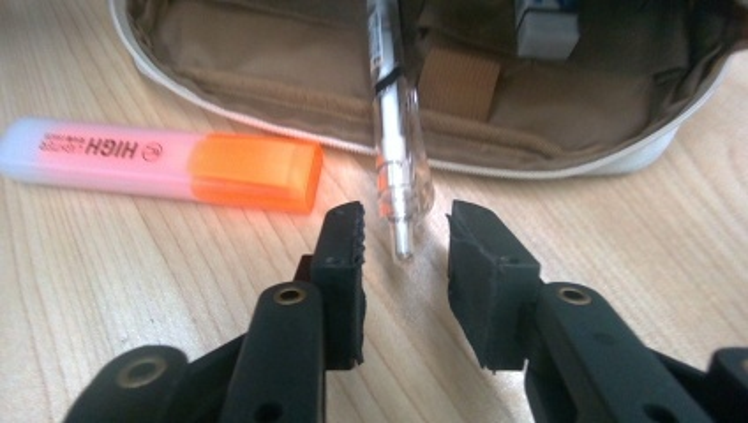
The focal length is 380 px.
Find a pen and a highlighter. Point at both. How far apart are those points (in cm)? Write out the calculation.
Pen: at (403, 173), depth ≈ 9.8 cm
Highlighter: at (226, 170), depth ≈ 12.5 cm
Gap in the image plane ≈ 5.5 cm
Depth gap = 12.5 - 9.8 = 2.7 cm
Straight-line distance = √(gap in the image plane² + depth gap²) = √(5.5² + 2.7²) = 6.1 cm
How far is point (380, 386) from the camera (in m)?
0.110
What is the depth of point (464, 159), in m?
0.132
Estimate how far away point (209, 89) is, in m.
0.146
